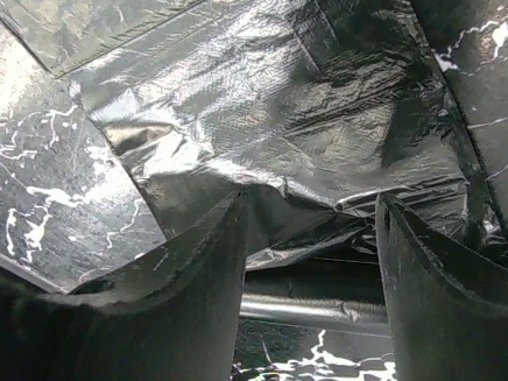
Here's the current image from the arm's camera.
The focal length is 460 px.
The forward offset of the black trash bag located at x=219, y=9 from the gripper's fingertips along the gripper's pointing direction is 3 cm.
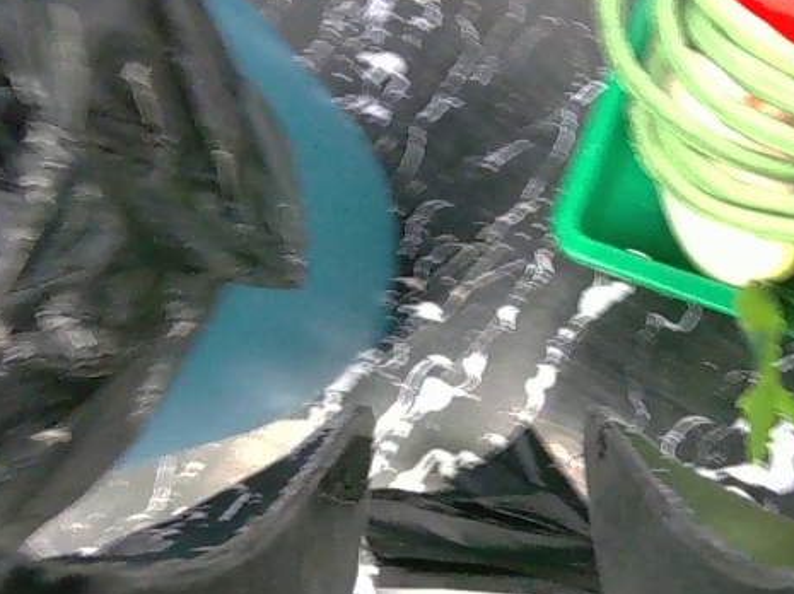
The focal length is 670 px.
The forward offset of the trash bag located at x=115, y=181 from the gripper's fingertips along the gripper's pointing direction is 3 cm.
